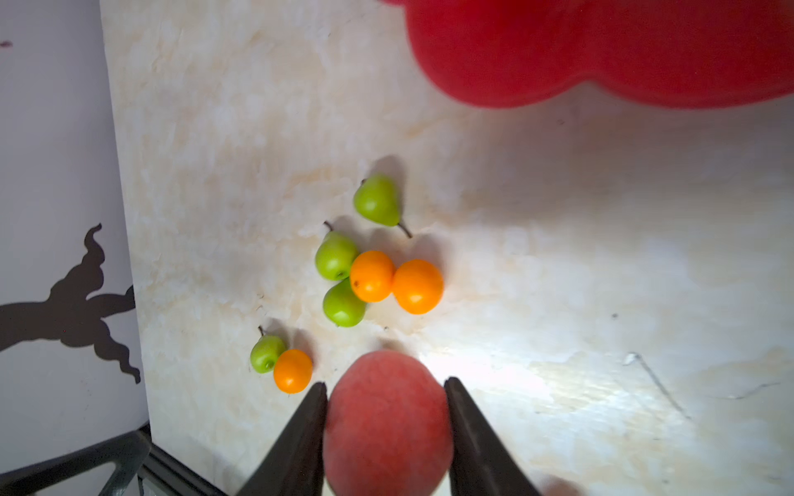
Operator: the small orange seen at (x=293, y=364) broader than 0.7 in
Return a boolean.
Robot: true
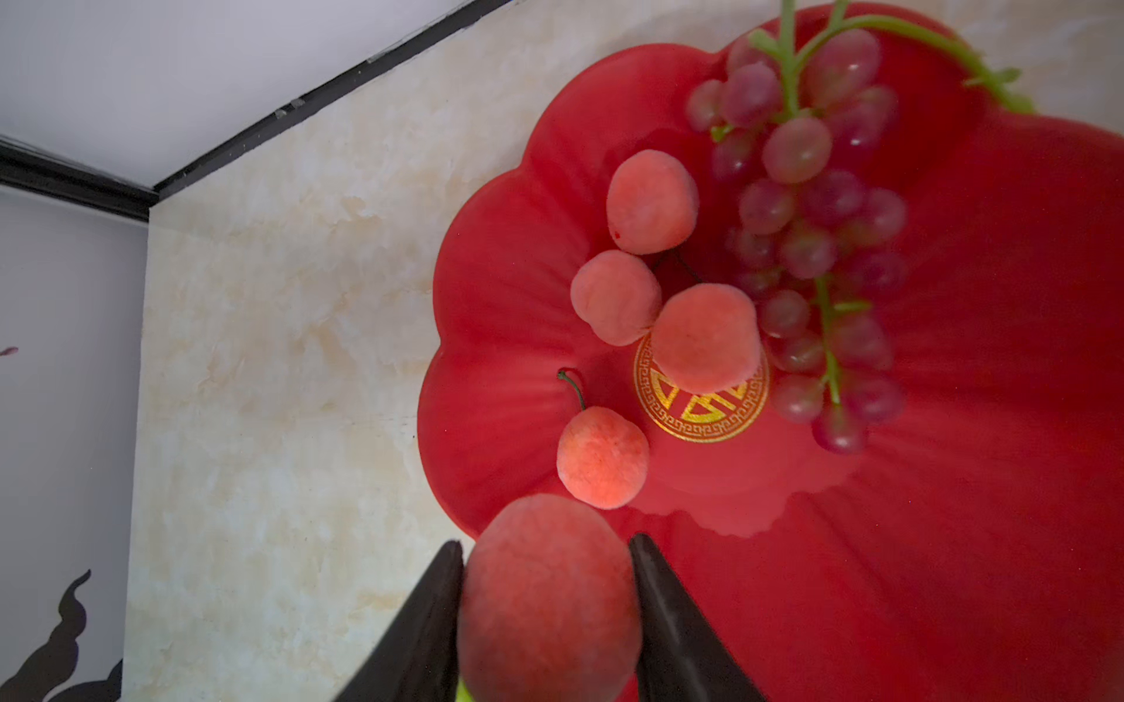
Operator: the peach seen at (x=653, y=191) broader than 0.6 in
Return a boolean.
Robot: true
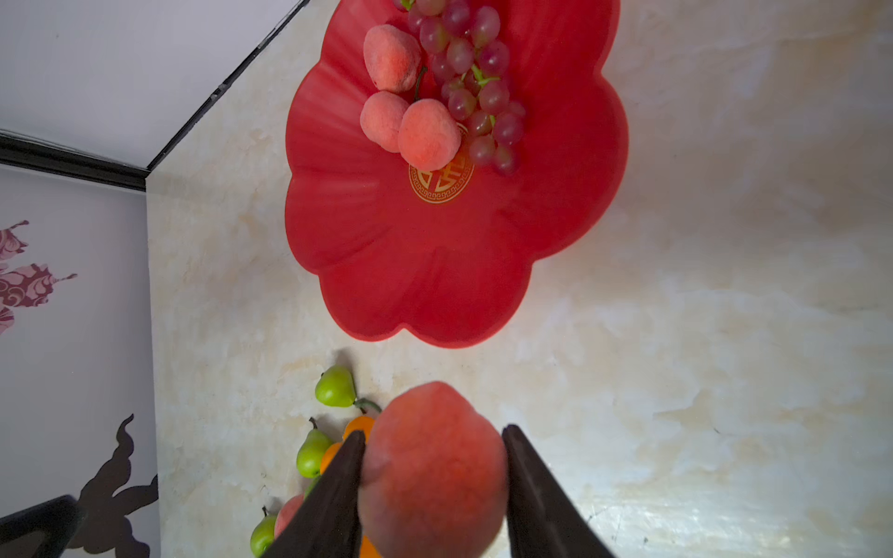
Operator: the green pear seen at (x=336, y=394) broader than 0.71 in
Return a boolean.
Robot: true
